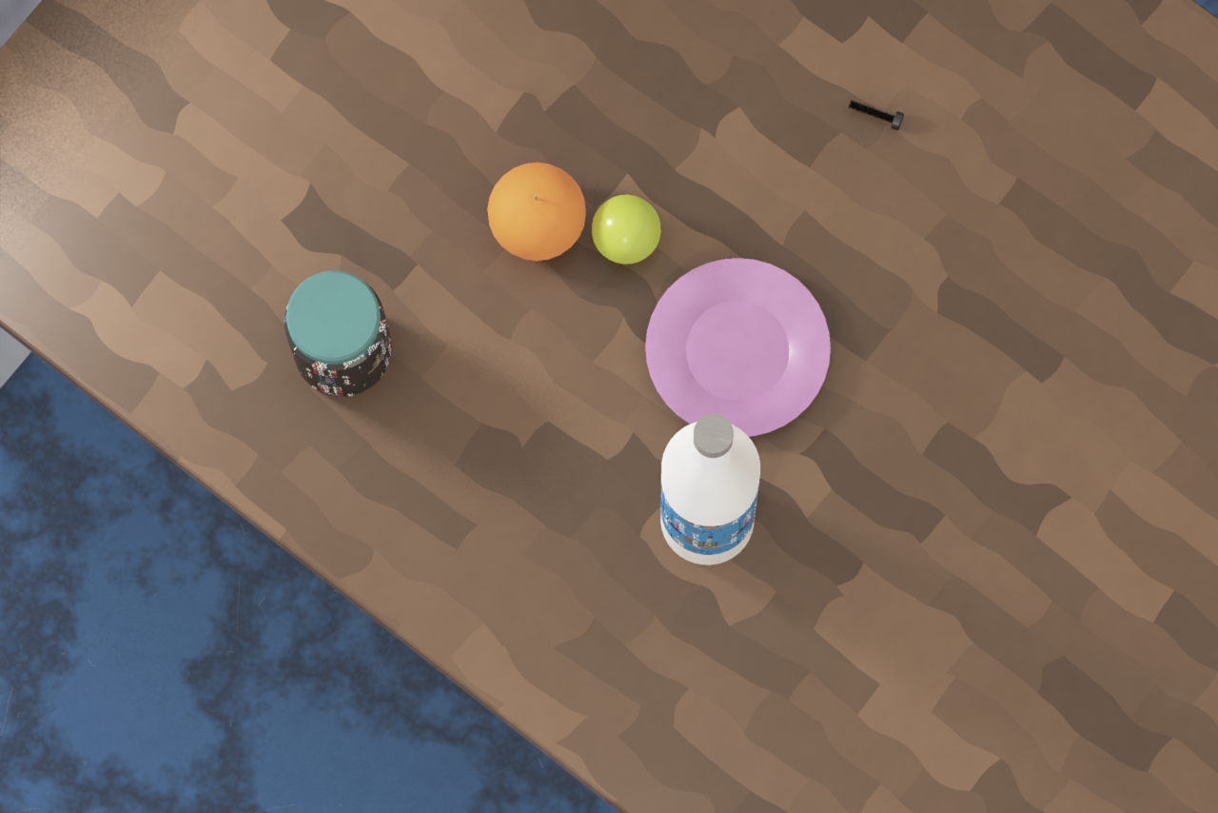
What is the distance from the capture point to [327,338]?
10.393 ft

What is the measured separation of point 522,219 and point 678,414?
8.00 inches

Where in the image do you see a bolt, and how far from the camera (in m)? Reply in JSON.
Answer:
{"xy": [878, 114], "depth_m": 3.316}

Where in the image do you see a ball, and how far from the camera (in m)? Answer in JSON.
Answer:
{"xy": [626, 229], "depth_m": 3.246}

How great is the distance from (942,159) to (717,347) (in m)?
0.248

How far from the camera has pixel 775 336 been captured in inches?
129.03

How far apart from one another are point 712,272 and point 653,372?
0.321 feet

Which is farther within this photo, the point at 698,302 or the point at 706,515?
the point at 698,302

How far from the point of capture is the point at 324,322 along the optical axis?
10.404 ft

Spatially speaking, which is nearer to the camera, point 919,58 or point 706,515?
point 706,515

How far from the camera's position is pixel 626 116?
10.918 ft

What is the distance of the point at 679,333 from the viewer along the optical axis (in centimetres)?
327.5

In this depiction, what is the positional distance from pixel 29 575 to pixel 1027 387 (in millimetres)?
1244

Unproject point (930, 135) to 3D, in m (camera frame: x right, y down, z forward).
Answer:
(0.267, -0.225, 3.321)

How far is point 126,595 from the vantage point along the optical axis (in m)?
4.065

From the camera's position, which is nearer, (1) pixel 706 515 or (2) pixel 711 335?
(1) pixel 706 515

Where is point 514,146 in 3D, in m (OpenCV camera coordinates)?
(-0.079, -0.217, 3.322)

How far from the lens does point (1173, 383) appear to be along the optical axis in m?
3.269

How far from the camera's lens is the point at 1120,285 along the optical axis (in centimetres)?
328.9
